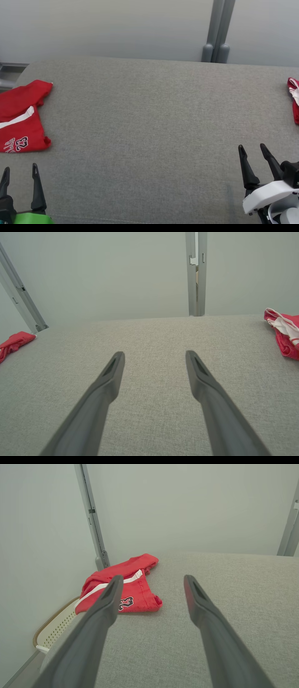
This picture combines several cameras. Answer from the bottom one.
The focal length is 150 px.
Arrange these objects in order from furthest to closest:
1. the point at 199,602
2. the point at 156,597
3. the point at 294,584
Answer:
the point at 294,584
the point at 156,597
the point at 199,602

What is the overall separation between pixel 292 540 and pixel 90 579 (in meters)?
0.876

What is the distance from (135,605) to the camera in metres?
0.294

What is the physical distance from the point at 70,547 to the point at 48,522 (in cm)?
14.5

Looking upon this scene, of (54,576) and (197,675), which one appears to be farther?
(54,576)

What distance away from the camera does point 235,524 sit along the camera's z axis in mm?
721

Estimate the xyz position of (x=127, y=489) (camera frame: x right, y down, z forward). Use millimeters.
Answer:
(-111, -449, 772)

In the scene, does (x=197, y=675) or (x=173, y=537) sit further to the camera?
(x=173, y=537)

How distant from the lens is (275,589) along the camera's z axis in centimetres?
31.2

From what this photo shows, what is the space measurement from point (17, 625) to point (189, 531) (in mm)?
817

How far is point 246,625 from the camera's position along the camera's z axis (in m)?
0.251

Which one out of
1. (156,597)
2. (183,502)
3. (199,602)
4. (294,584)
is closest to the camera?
(199,602)

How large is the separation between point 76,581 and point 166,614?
0.594m

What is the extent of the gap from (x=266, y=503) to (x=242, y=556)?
384 mm

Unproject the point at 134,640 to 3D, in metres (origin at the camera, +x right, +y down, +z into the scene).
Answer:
(-0.025, 0.107, 0.256)

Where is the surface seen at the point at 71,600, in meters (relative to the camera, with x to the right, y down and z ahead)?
(-0.368, 0.113, 0.714)

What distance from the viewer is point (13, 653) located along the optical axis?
47.2cm

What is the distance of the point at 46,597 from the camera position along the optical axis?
1.920 ft

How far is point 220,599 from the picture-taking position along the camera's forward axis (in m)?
0.305

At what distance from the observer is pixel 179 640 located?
9.68 inches

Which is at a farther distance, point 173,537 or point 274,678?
point 173,537

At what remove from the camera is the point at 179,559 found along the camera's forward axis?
0.491m

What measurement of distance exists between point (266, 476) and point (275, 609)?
2.048 feet
